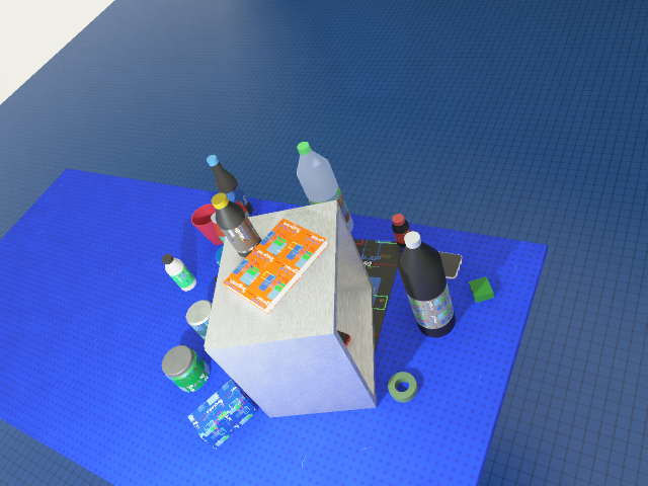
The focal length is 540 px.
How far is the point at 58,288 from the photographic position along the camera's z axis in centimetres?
175.6

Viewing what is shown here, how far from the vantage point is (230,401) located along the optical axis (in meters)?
1.210

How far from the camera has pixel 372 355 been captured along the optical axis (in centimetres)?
123.6

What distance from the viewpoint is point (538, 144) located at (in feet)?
8.710

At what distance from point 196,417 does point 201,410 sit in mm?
18

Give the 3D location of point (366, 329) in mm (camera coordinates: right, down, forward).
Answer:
(99, 205, 1284)

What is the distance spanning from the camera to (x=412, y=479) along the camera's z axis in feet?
3.482

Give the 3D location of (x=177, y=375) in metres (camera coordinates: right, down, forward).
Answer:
(-0.345, 0.312, 1.280)

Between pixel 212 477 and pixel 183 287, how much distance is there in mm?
556

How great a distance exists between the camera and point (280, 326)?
0.982 m

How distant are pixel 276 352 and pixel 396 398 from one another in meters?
0.317

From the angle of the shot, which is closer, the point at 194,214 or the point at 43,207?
the point at 194,214

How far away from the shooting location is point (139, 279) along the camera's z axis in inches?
65.44

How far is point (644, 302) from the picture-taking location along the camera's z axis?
2.004 meters

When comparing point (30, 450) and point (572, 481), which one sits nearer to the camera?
point (572, 481)

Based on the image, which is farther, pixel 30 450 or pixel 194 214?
pixel 30 450

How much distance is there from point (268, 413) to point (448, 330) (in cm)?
44.4
